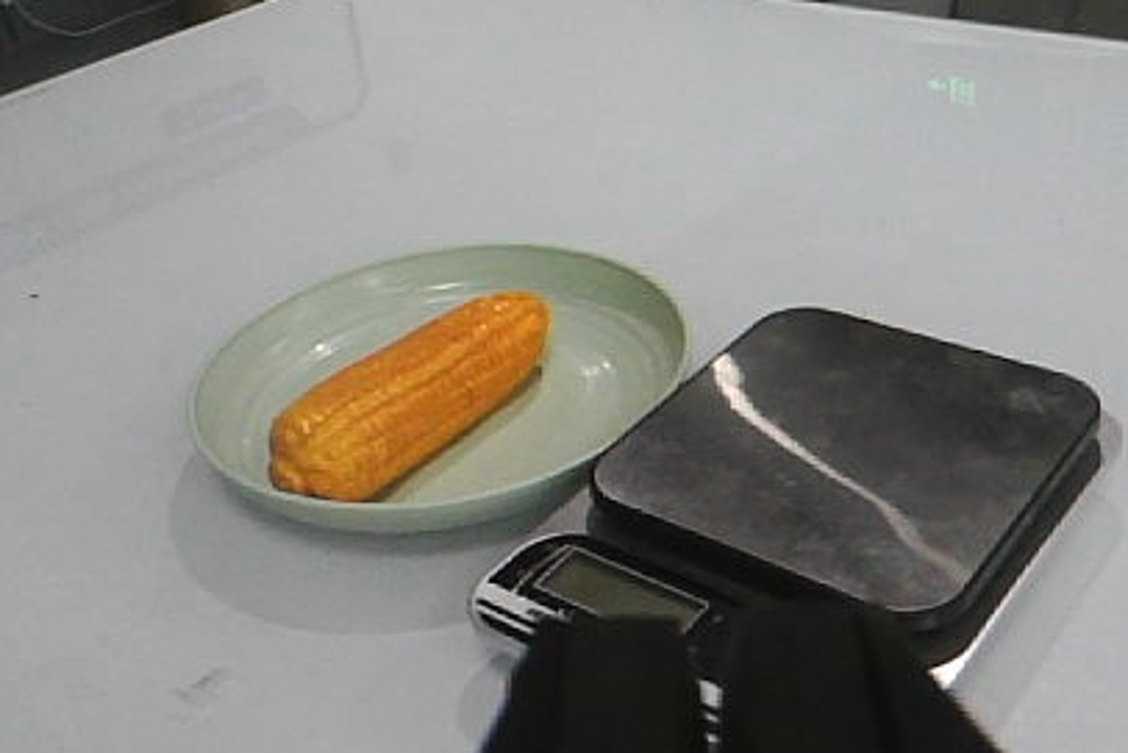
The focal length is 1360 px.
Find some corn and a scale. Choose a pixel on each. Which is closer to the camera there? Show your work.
Corn: pixel (409, 395), depth ~ 50.6 cm
Scale: pixel (854, 445), depth ~ 45.9 cm
Comparison: 45.9 < 50.6
Closer: scale
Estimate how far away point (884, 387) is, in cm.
48.9
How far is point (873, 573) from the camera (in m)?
0.404
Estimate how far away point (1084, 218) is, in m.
0.678
